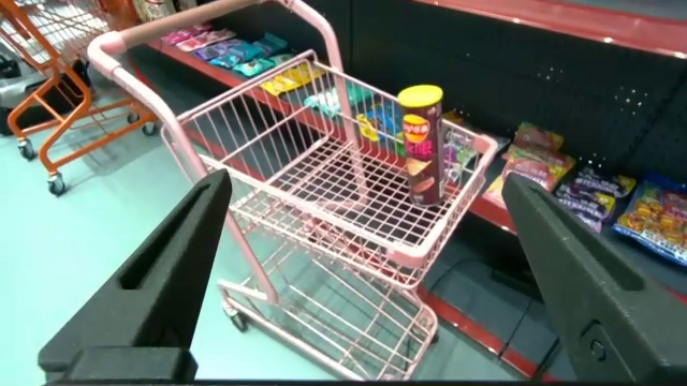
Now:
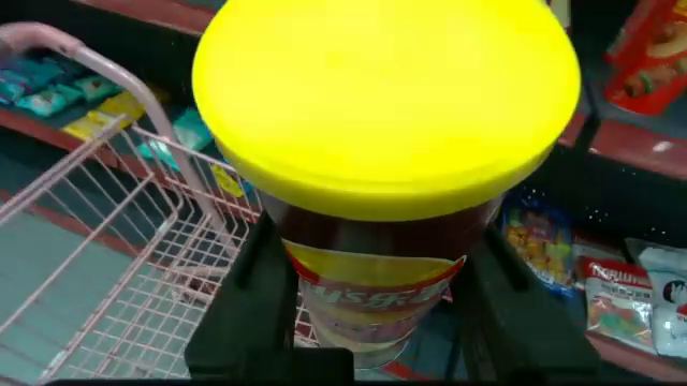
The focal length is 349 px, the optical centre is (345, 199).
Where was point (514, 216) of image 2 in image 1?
[650, 193]
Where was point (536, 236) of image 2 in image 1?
[674, 214]
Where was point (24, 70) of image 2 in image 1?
[240, 47]
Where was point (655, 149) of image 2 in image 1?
out of view
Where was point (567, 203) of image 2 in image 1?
out of view
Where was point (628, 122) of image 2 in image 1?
out of view
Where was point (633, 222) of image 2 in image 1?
out of view
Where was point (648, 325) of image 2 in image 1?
out of view
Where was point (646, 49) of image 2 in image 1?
out of view
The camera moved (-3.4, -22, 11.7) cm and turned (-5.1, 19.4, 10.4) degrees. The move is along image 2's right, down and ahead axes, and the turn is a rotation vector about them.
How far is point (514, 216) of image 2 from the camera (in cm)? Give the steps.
Same point in image 1: (650, 193)
Lens distortion: small
Without the rotation = (650, 193) rotated by (5.1, -19.4, -10.4) degrees = (479, 130)
Shift in y = 130 - 216 = -86 px
Pixels from centre = 130 - 199 = -69 px
Depth = (focal length × move down - pixels from centre × move ahead) / shift = (349 × (-22) - (-69) × 11.7) / (-86) = (-7678 - (-807.3)) / (-86) = -6870.7 / (-86) = 79.9 cm
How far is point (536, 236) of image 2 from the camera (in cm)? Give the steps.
Same point in image 1: (674, 214)
Lens distortion: small
Without the rotation = (674, 214) rotated by (5.1, -19.4, -10.4) degrees = (497, 144)
Shift in y = 144 - 236 = -92 px
Pixels from centre = 144 - 199 = -55 px
Depth = (focal length × move down - pixels from centre × move ahead) / shift = (349 × (-22) - (-55) × 11.7) / (-92) = (-7678 - (-643.5)) / (-92) = -7034.5 / (-92) = 76.5 cm
